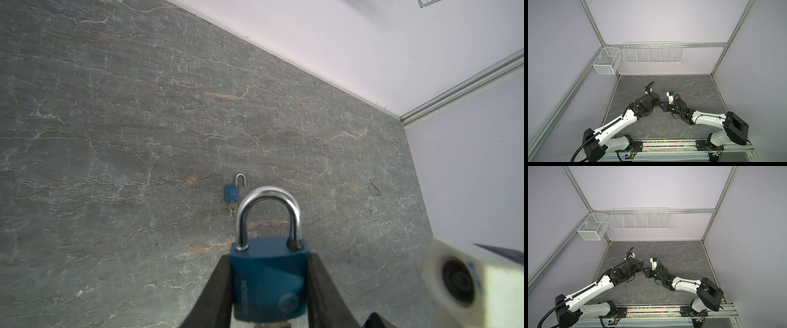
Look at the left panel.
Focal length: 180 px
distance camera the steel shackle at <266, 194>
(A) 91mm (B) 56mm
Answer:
(A)
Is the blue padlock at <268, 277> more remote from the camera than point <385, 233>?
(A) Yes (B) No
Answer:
(B)
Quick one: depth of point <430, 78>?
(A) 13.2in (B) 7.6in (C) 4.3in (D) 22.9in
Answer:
(D)
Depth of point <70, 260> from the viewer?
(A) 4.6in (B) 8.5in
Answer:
(B)
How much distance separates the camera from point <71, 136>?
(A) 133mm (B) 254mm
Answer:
(B)
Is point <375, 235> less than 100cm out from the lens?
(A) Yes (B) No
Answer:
(A)
